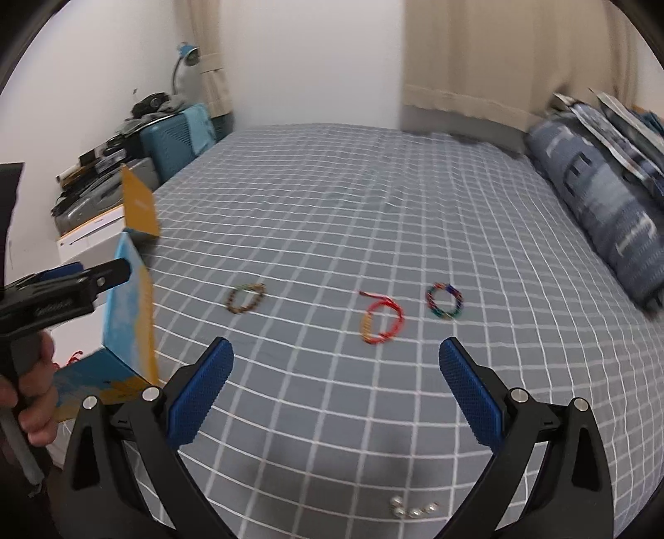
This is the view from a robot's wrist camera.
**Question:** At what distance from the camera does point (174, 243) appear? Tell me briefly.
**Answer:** Roughly 49.2cm.

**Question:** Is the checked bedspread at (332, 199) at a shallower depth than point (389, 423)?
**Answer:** No.

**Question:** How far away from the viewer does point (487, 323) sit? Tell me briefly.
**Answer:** It's about 32.3cm away.

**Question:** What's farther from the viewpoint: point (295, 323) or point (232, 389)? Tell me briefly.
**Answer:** That would be point (295, 323).

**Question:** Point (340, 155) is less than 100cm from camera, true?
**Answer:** Yes.

